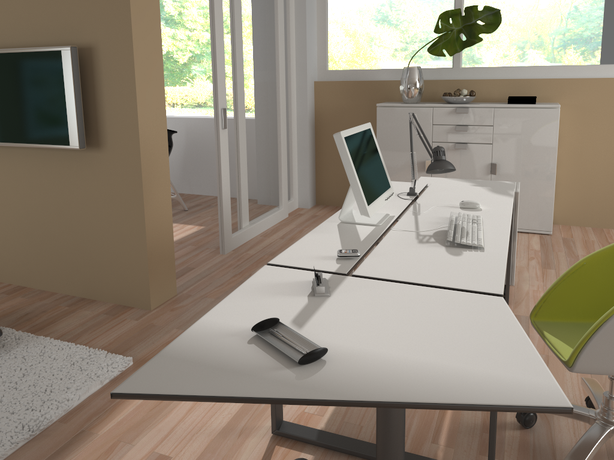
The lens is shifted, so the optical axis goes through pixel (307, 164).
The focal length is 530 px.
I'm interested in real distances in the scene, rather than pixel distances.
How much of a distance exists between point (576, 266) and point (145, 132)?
2.25 m

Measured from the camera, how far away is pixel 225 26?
396 centimetres

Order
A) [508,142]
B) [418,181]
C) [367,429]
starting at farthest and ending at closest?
[508,142] → [418,181] → [367,429]

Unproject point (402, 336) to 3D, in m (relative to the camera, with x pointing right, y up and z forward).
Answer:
(0.25, -0.44, 1.35)

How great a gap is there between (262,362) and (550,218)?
383 cm

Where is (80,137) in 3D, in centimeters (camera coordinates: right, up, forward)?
(-128, 15, 298)

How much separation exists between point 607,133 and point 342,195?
249 cm

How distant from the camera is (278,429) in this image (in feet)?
6.62

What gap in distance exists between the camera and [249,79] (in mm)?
4344

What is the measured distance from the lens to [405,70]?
15.6ft

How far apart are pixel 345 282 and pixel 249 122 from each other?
2.84 m

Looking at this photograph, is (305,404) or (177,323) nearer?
(305,404)

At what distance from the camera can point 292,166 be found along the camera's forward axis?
5342 millimetres

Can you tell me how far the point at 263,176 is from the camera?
4674mm

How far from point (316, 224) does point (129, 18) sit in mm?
2642

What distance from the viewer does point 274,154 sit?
15.9 ft

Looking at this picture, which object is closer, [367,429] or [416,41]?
[367,429]

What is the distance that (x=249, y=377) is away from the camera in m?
1.18

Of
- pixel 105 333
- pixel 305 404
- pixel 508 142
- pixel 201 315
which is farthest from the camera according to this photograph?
pixel 508 142

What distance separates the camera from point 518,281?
3481 mm

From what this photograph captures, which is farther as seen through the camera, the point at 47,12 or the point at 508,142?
the point at 508,142

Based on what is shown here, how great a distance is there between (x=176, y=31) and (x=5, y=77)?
9.65 metres

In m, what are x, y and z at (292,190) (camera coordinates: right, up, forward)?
(-0.14, -0.27, 5.39)
